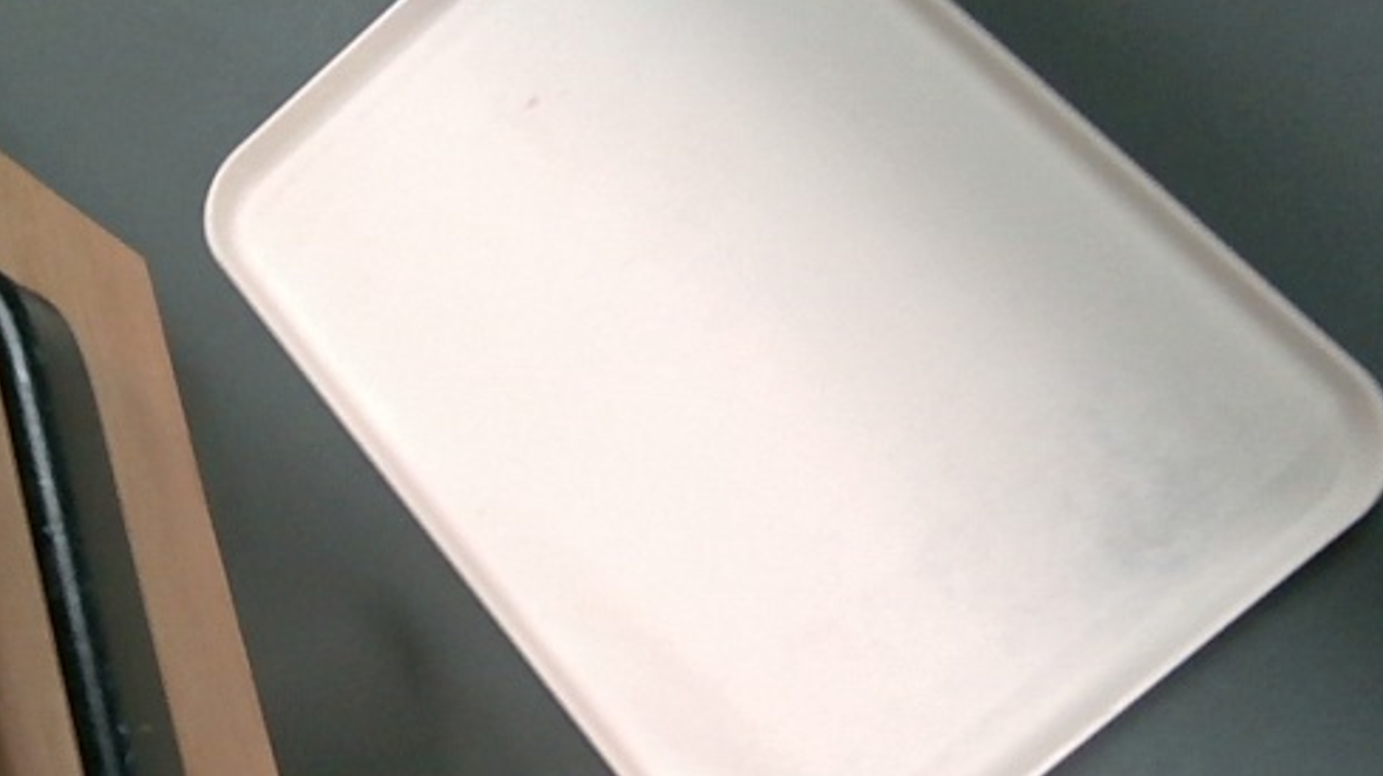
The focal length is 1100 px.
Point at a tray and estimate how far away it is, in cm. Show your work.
Position in the image: (828, 409)
Opposite edges: (471, 584), (1060, 105)
Apparent size = √((1060 − 471)² + (584 − 105)²) = 759 px
Real size ≈ 27.2 cm
Depth = focal length × real size / apparent size = 1100 × 27.2 / 759 = 39.4 cm
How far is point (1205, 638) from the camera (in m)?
0.355
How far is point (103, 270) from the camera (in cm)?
30.4
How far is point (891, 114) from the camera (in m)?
0.400
